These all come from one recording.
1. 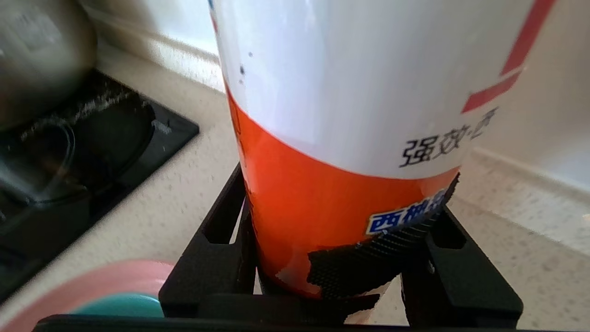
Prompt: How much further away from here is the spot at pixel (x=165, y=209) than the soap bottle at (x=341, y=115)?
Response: approx. 0.222 metres

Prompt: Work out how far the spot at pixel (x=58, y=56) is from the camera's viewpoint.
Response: approx. 0.361 metres

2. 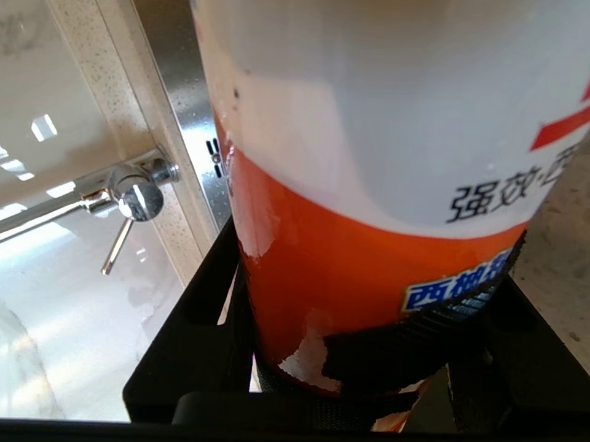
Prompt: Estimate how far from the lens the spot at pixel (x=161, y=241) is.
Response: approx. 0.598 metres

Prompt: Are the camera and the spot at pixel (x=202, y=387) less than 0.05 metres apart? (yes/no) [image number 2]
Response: no

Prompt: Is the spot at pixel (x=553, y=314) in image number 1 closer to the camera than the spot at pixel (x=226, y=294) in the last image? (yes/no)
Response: no

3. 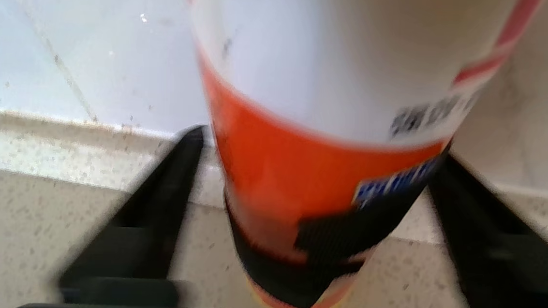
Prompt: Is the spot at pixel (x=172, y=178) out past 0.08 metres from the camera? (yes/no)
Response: yes

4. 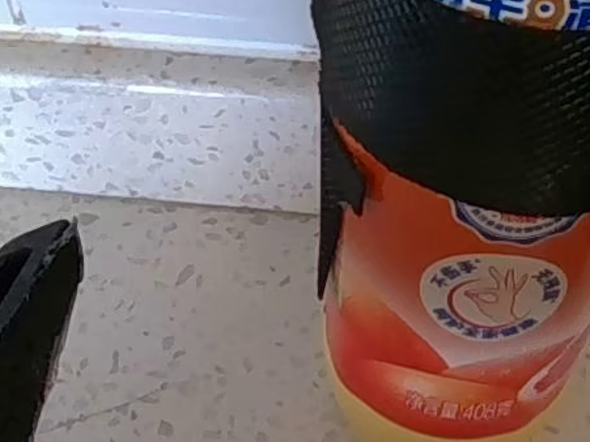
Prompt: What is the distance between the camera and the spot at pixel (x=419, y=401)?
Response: approx. 0.157 metres

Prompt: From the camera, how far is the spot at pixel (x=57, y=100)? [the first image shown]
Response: approx. 0.377 metres

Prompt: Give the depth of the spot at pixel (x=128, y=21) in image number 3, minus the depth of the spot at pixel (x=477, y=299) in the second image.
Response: 0.049 metres

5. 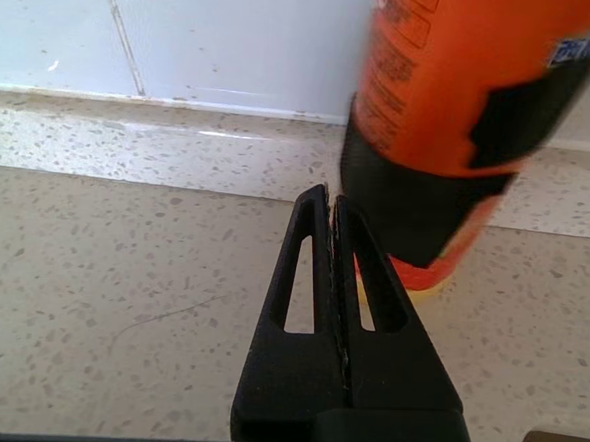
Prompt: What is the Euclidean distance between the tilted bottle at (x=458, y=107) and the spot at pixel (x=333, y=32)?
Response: approx. 0.086 metres

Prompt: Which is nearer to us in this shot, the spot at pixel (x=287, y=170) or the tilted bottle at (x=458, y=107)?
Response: the tilted bottle at (x=458, y=107)

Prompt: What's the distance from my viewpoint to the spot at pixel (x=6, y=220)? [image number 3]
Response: approx. 0.191 metres

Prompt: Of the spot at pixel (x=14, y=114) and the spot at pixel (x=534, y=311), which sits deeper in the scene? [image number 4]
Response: the spot at pixel (x=14, y=114)

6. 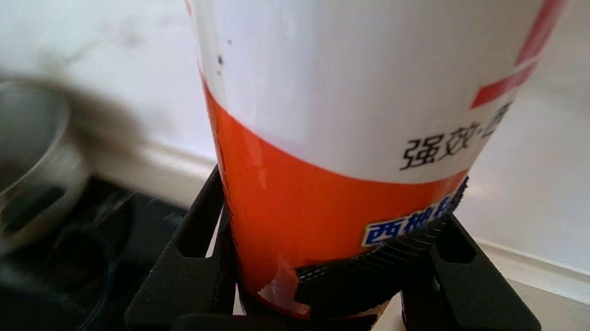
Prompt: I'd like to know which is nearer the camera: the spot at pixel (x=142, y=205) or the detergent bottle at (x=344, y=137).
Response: the detergent bottle at (x=344, y=137)

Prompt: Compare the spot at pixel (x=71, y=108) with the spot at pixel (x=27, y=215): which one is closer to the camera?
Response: the spot at pixel (x=27, y=215)

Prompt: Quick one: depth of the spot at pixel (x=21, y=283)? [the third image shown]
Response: approx. 0.168 metres

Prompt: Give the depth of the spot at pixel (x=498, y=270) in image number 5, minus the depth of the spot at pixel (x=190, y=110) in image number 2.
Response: -0.240 metres

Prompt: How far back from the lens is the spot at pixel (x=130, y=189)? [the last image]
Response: approx. 0.548 metres

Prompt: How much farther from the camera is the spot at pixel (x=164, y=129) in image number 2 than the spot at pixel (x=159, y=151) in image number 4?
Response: 0.231 metres

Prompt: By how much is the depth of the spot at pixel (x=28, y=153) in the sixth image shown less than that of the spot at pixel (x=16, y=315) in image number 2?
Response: 0.070 metres

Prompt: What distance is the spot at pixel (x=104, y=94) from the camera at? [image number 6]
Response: approx. 0.509 metres

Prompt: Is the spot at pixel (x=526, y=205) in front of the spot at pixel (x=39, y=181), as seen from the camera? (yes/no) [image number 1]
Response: yes

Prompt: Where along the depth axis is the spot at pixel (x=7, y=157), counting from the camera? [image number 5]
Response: approx. 0.232 metres

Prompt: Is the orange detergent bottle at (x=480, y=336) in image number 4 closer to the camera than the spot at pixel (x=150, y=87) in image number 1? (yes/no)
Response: yes

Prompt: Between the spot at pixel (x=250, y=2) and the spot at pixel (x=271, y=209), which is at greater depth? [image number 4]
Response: the spot at pixel (x=271, y=209)

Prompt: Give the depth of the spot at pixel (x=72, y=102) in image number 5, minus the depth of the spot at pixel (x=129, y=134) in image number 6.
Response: -0.350 metres

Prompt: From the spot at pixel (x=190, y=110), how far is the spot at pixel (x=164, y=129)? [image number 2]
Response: approx. 0.040 metres

